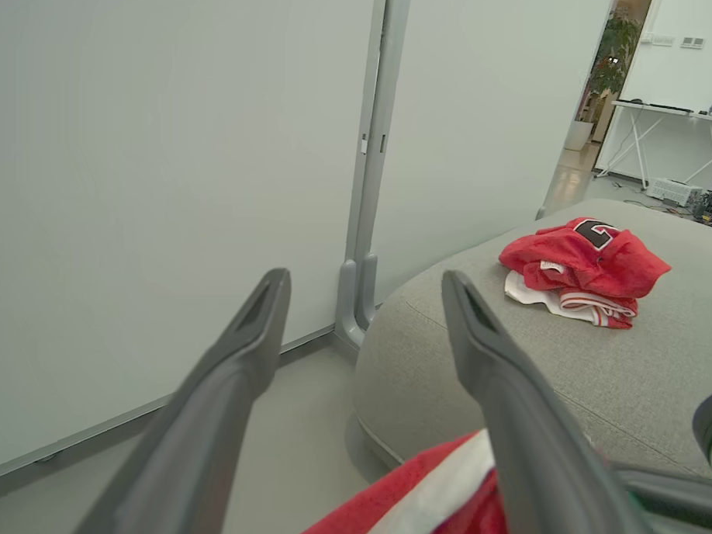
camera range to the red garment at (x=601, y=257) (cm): 44.5
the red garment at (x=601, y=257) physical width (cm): 8.8
